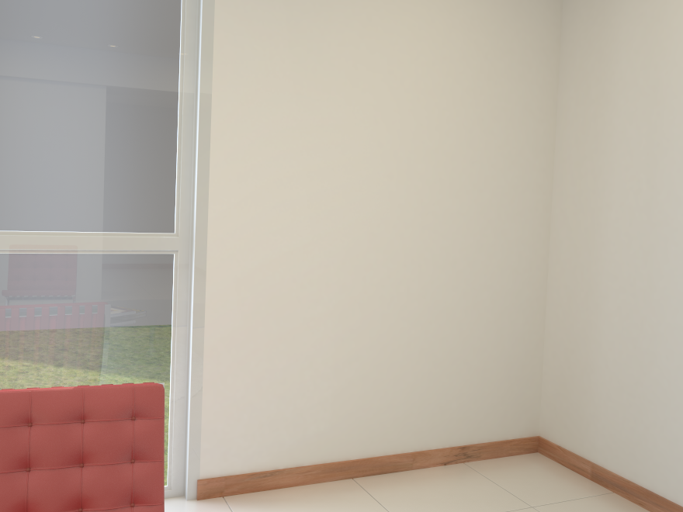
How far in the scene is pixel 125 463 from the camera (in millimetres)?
2297

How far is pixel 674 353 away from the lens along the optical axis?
3.34 metres

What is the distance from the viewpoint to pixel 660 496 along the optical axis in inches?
135

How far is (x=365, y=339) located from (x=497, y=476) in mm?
1052

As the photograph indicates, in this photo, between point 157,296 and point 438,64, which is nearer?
point 157,296

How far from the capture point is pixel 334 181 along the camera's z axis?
348cm

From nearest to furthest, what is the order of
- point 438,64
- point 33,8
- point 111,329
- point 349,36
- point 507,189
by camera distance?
point 33,8 → point 111,329 → point 349,36 → point 438,64 → point 507,189

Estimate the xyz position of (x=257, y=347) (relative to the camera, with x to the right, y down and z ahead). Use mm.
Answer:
(-414, 447, 3389)

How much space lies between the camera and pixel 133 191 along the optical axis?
313cm

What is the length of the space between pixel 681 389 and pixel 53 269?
2942mm

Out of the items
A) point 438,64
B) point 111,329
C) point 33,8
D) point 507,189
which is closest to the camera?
point 33,8

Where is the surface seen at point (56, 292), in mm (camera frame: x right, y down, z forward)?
(-1270, 164, 3032)

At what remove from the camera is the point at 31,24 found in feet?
9.44

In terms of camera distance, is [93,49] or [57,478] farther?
[93,49]

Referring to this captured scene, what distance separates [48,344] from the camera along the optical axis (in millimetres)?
3040

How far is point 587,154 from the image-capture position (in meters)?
3.82

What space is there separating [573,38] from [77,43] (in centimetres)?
268

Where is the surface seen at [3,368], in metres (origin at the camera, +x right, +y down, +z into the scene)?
(-1.47, 0.49, 2.97)

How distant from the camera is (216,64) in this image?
3164 millimetres

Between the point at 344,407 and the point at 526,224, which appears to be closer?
the point at 344,407

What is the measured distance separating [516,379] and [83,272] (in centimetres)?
250

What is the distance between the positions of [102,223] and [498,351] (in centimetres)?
231

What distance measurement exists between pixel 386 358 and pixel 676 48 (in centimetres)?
210
